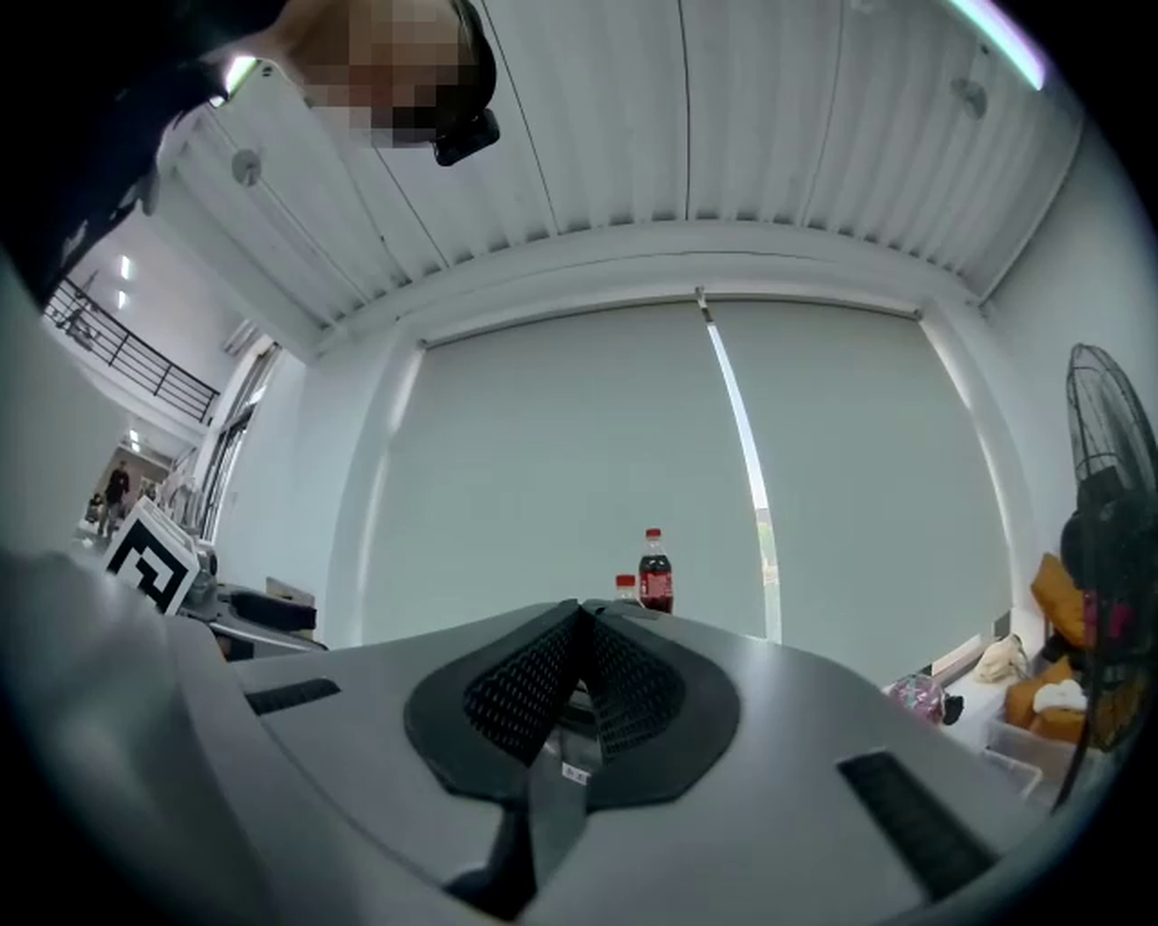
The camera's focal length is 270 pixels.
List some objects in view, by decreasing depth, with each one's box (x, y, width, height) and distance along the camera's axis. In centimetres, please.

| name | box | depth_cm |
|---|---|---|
| grey roller blind | [364, 304, 400, 338] | 109.9 |
| cola bottle with red cap | [639, 528, 34, 85] | 45.9 |

